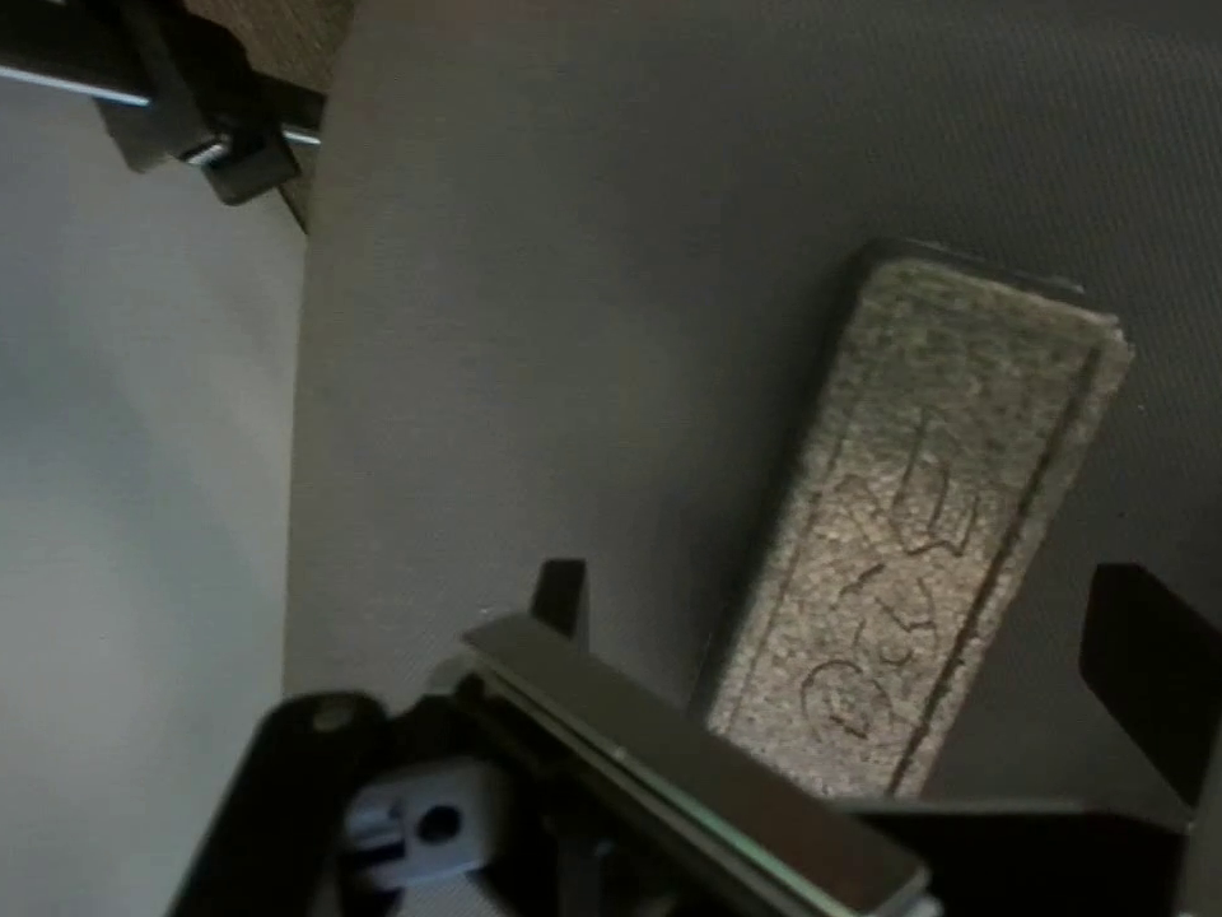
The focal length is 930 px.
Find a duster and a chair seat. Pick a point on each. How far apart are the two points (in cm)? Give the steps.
Duster: at (927, 508), depth ≈ 20.2 cm
Chair seat: at (480, 445), depth ≈ 22.2 cm
Gap in the image plane ≈ 10.2 cm
Depth gap = 22.2 − 20.2 = 2.0 cm
Distance = √(gap in the image plane² + depth gap²) = √(10.2² + 2.0²) = 10.4 cm
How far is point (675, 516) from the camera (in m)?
0.223
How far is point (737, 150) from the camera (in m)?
0.196
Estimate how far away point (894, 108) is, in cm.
19.0
